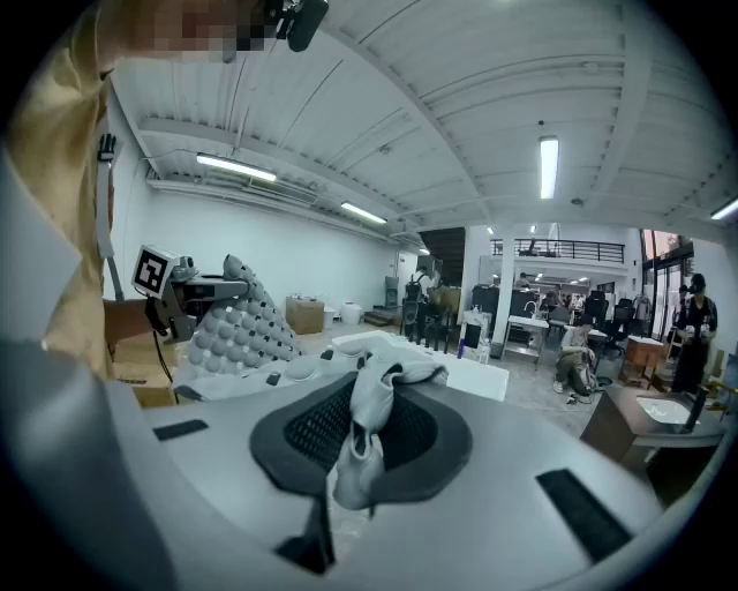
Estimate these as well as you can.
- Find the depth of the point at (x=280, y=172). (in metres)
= 2.37
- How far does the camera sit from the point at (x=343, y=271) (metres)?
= 4.59
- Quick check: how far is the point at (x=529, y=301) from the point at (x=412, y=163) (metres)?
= 3.03
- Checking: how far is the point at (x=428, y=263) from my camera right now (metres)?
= 4.18
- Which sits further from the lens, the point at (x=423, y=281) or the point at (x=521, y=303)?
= point at (x=423, y=281)
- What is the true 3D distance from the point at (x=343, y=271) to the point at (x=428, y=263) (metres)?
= 2.21
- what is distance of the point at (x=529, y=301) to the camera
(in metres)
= 2.46
